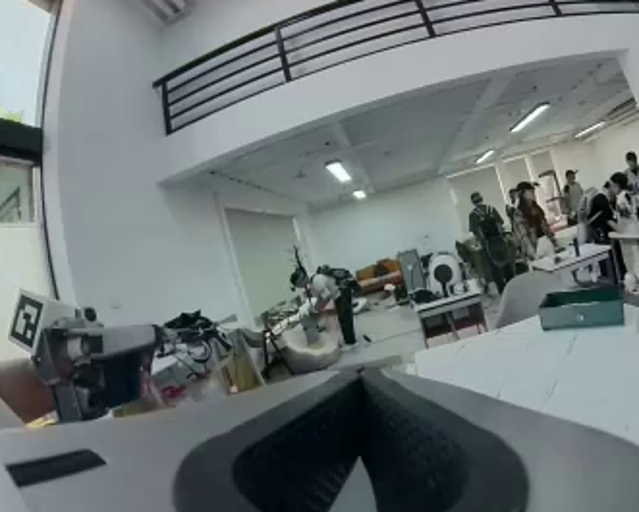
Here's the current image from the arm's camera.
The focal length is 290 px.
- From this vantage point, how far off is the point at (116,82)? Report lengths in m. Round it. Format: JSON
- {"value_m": 2.40}
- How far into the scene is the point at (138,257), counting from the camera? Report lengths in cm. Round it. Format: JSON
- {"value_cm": 250}
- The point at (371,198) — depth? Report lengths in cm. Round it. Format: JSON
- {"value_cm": 558}
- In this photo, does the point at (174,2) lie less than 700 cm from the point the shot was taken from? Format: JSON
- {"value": true}
